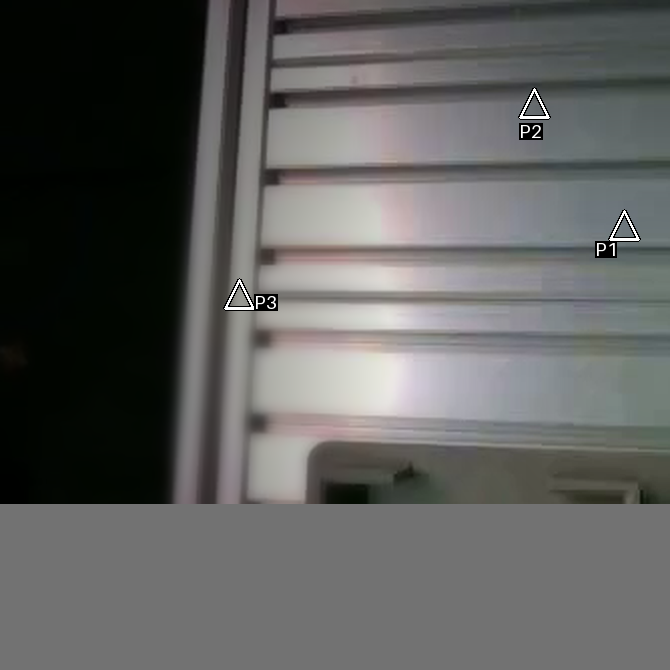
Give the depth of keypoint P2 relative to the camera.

~35.8cm

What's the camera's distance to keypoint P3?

~37.3cm

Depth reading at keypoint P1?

~34.7cm

